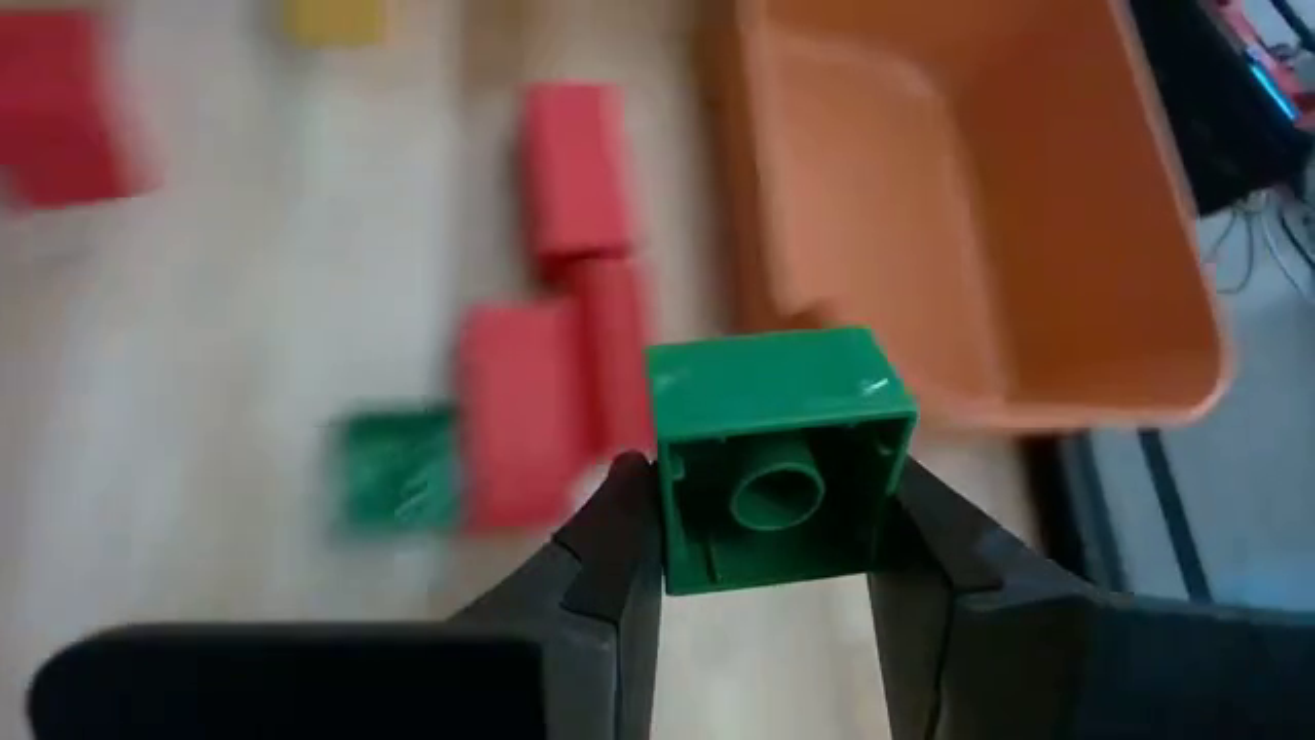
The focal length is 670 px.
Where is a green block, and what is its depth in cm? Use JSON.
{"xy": [777, 461], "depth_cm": 8.1}
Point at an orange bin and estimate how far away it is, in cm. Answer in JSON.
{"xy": [966, 206], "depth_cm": 29.2}
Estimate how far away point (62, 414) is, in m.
0.168
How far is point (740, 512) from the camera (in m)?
0.086
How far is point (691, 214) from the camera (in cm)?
25.1
